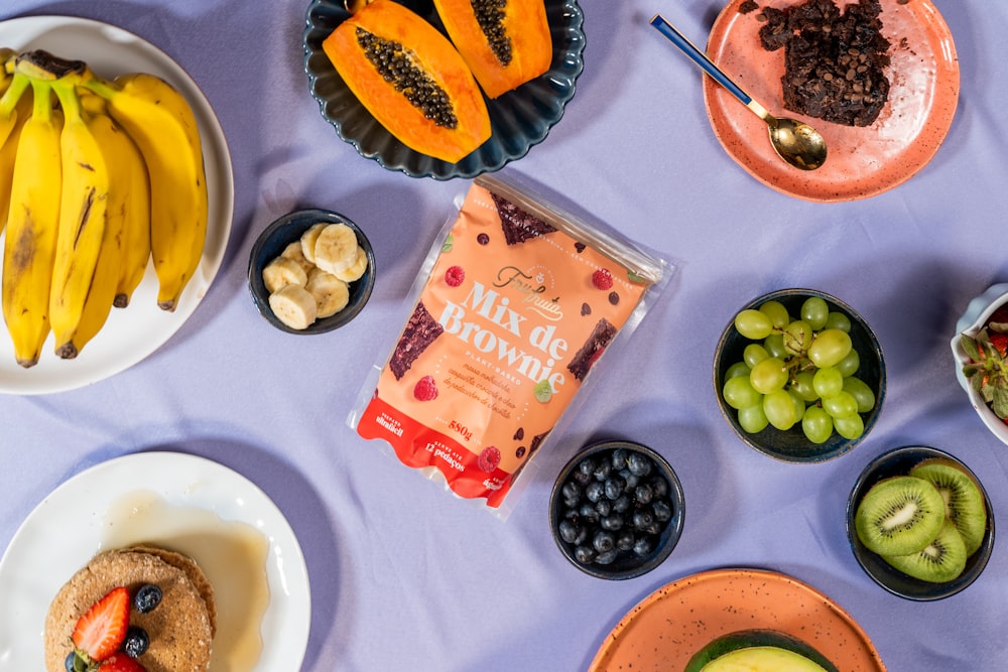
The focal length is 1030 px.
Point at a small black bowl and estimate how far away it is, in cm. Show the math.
Position in the image: (794, 434)
Edge pixels: (770, 454), (837, 299)
Size in the image = sqrt((837 - 770)^2 + (454 - 299)^2) = 169 px
Actual size ≈ 11.1 cm
Distance = focal length * actual size / size in the image = 1030 * 11.1 / 169 = 67.7 cm
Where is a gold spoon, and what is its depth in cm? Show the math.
Position in the image: (780, 129)
Edge pixels: (651, 18), (823, 163)
Size in the image = sqrt((823 - 651)^2 + (163 - 18)^2) = 225 px
Actual size ≈ 14.6 cm
Distance = focal length * actual size / size in the image = 1030 * 14.6 / 225 = 66.8 cm
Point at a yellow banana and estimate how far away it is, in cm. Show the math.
Position in the image: (84, 227)
Edge pixels: (76, 78), (76, 356)
Size in the image = 356 - 78 = 278 px
Actual size ≈ 15.2 cm
Distance = focal length * actual size / size in the image = 1030 * 15.2 / 278 = 56.3 cm
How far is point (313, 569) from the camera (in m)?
0.708
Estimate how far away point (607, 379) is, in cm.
70.4
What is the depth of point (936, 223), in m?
0.697
